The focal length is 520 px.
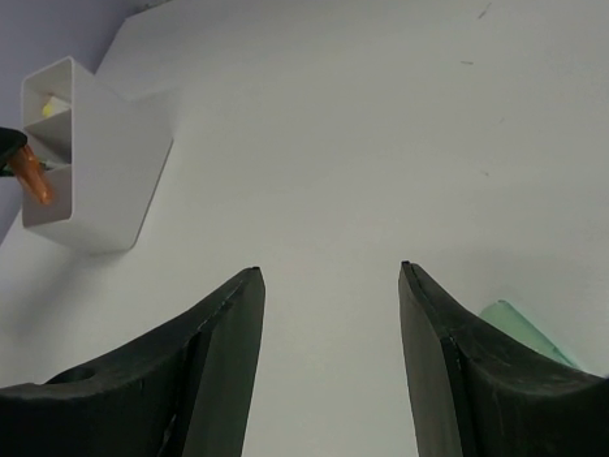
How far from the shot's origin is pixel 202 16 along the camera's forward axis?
71.4cm

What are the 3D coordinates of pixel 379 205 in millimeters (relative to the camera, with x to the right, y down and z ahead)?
(55, -17, 376)

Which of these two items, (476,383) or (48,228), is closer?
(476,383)

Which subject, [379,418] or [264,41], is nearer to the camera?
[379,418]

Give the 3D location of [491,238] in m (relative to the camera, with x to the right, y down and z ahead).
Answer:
(0.116, 0.007, 0.311)

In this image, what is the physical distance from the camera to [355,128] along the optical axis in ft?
1.410

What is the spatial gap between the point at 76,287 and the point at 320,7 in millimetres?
399

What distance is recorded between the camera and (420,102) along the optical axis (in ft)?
1.311

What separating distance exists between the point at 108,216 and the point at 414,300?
45.6 cm

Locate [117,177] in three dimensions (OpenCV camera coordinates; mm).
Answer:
(-186, -51, 531)

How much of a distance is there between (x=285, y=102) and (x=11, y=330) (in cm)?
40.5

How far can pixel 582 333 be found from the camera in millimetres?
257

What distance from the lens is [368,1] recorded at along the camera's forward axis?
50.4 cm

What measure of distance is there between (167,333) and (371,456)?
234 mm

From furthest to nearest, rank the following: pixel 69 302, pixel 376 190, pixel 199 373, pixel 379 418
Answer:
pixel 69 302, pixel 376 190, pixel 379 418, pixel 199 373

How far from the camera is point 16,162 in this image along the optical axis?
48.5 centimetres

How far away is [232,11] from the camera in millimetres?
668

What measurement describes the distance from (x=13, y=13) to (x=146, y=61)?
204 millimetres

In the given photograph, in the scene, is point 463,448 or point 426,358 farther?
point 426,358

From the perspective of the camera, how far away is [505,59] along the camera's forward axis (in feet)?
1.210

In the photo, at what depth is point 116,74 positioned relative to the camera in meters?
0.790

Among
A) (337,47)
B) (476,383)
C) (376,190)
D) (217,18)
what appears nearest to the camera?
(476,383)

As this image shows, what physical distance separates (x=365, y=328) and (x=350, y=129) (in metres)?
0.177
